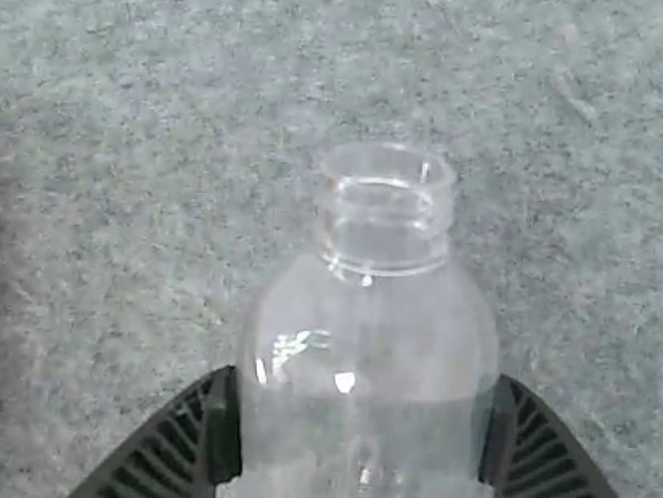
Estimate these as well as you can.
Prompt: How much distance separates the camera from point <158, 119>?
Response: about 0.295 m

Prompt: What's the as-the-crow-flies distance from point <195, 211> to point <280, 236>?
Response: about 0.034 m

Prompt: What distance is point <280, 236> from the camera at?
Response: about 0.269 m

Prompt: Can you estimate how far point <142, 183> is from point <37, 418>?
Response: about 0.094 m

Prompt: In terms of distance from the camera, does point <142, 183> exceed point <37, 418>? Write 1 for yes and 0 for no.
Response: 1

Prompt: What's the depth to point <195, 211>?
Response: about 0.276 m

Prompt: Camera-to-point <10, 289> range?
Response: about 0.265 m

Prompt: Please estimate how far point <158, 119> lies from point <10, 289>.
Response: about 0.086 m

